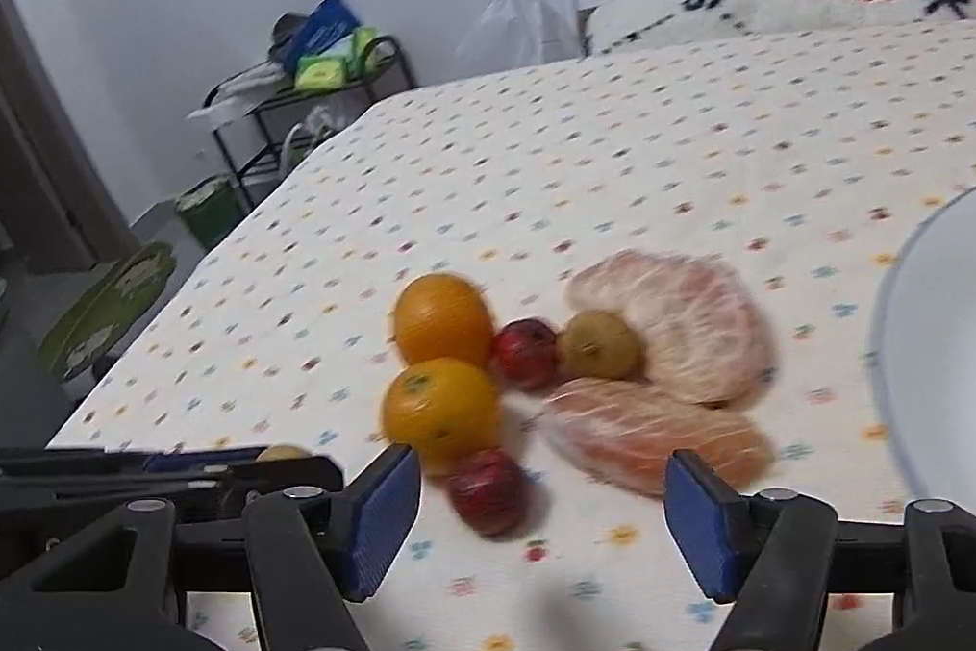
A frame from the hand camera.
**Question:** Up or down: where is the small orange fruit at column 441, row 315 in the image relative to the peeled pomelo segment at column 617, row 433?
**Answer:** Up.

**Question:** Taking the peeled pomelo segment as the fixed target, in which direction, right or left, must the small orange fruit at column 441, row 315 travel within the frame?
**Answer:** Right.

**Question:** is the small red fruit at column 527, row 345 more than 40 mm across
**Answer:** Nope.

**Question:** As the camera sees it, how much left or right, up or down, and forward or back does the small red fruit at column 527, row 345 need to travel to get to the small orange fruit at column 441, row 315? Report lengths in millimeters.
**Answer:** 30 mm to the left / 10 mm up / 2 mm forward.

